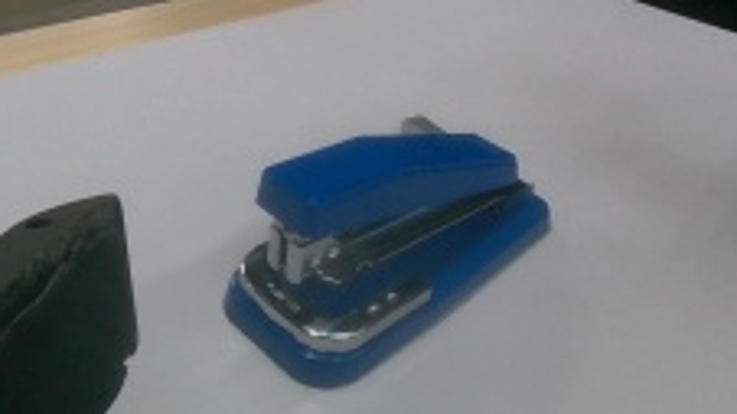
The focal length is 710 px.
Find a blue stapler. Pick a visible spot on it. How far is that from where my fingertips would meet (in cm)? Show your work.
Where the fingertips would meet: pixel (448, 223), depth ≈ 11.4 cm
Blue stapler: pixel (406, 213), depth ≈ 23.0 cm
Forward = object depth − fingertip depth = 23.0 − 11.4 = 11.6 cm
Right of the fingertips ≈ -0.4 cm
Down from the fingertips ≈ 0.4 cm
Total distance = √(forward² + right² + down²) = √(11.6² + (-0.4)² + 0.4²) = 11.6 cm
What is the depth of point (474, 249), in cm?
26.2
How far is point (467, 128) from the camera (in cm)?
36.6
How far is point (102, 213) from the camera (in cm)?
8.0
